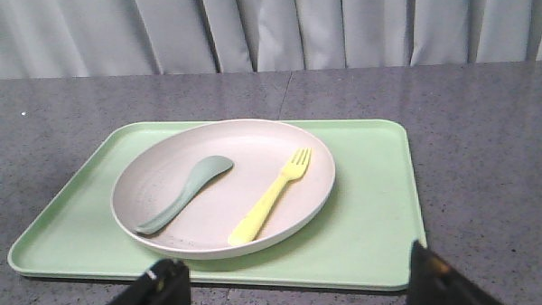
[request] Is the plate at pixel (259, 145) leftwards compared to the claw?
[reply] Yes
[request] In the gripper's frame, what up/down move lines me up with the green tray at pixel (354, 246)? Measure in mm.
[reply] Down: 135 mm
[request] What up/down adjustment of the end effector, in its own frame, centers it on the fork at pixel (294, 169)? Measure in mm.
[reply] Down: 105 mm
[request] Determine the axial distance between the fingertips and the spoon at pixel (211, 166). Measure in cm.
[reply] 36.2 cm
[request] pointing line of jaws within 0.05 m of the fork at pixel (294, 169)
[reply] No
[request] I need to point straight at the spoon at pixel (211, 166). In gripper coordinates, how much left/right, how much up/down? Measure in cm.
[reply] Left: 8.8 cm, then down: 10.3 cm
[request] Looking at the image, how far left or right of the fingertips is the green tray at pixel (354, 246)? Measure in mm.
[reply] Right: 56 mm
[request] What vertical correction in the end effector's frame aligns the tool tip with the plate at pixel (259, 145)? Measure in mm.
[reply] Down: 94 mm
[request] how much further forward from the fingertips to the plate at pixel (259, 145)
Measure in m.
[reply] 0.412 m
